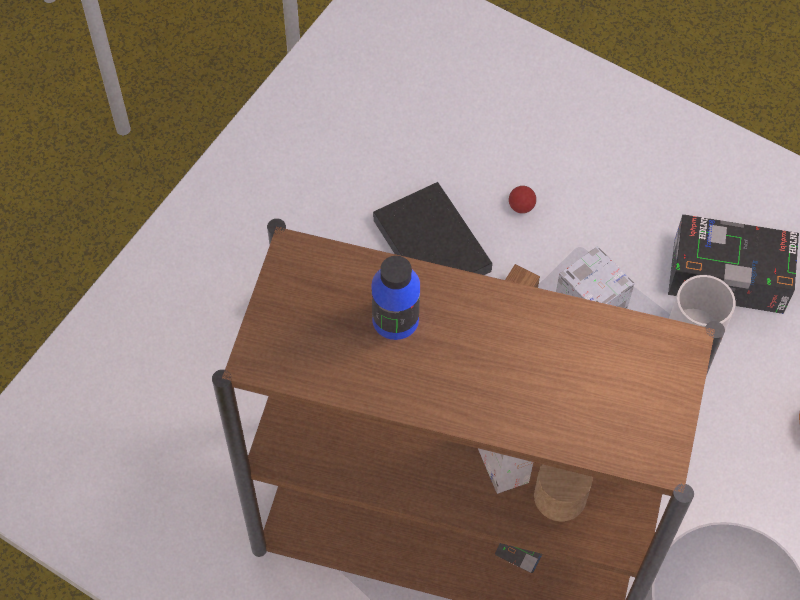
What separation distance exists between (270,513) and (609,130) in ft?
2.530

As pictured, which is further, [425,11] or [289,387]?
[425,11]

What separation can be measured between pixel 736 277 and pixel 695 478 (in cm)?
28.0

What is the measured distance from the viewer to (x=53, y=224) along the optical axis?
2.930m

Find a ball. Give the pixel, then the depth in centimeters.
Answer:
(522, 199), 216.2 centimeters

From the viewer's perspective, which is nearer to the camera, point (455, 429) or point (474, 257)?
point (455, 429)

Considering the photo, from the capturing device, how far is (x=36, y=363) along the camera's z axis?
2.075 m

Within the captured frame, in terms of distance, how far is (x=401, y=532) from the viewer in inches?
76.61

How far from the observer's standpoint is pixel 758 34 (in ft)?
10.371

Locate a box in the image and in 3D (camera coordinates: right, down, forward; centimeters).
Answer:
[737, 260], at (45.9, -5.4, 208.0)

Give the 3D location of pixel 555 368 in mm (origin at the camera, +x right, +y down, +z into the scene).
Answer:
(154, 68, 1518)

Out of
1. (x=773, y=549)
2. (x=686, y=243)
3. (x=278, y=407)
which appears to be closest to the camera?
(x=278, y=407)

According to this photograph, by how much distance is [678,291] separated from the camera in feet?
6.652

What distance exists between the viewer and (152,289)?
6.991 feet

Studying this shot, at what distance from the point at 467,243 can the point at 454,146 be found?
0.184 metres

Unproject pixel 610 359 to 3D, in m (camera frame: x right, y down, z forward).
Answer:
(0.209, 0.059, 1.523)

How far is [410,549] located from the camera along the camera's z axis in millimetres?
1935

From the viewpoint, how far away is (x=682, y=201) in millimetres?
2206

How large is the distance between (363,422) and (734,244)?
640mm
